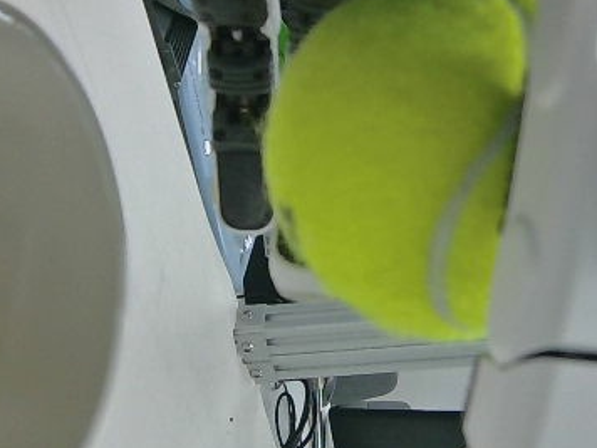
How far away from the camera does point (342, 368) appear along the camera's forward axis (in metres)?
0.635

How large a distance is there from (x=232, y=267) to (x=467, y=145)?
2.426ft

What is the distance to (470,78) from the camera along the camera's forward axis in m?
0.094

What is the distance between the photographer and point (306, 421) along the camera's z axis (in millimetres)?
904

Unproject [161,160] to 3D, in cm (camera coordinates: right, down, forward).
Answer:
(-8.6, -4.1, 49.6)

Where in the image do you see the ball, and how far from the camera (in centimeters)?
[401,160], 9.8 centimeters

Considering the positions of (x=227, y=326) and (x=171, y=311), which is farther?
(x=227, y=326)

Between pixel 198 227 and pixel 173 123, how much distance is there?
0.080 meters

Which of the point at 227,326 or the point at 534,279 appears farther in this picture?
the point at 227,326

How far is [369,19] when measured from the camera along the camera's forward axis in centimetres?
9.8

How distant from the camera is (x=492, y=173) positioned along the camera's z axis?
0.319ft

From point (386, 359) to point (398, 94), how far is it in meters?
0.544

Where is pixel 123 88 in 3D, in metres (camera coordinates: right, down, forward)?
(-0.099, -0.077, 0.441)

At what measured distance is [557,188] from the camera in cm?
7.8

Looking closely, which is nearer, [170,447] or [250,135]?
[250,135]

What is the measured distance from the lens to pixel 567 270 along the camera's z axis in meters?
0.079

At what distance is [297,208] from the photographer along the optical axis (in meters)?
0.109
